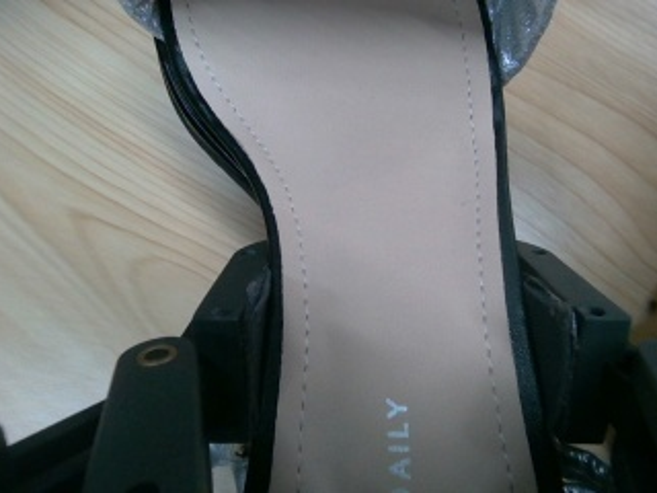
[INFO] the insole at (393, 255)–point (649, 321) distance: 96 mm
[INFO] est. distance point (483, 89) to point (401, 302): 47 mm
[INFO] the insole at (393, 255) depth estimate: 82 mm
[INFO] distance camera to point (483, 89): 89 mm
